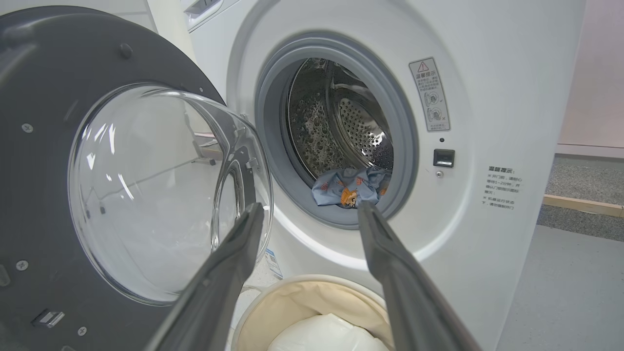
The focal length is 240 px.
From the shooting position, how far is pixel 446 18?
0.214 m

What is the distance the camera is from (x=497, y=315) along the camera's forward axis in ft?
0.972

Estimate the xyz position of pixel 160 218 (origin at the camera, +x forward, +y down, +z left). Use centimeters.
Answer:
(26.4, 4.9, 16.6)

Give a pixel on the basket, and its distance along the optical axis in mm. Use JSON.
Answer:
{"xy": [292, 287], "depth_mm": 494}

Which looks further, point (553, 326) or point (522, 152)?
point (553, 326)

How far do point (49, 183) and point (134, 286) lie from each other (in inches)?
4.71

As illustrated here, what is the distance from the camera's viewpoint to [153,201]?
0.850 feet

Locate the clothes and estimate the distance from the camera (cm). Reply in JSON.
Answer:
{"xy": [348, 187], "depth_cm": 50.5}

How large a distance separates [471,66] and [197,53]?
0.494 metres

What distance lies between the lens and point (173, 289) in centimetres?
26.1

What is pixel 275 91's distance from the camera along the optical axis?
45.2cm

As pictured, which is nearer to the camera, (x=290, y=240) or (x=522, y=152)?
(x=522, y=152)

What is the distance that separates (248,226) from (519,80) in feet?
0.822

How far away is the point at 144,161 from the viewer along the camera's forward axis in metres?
0.254

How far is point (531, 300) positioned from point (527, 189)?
0.541 meters

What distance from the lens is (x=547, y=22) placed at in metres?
0.172

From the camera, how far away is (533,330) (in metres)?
0.496

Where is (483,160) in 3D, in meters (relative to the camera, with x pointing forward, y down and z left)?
(0.241, -0.014, -0.178)
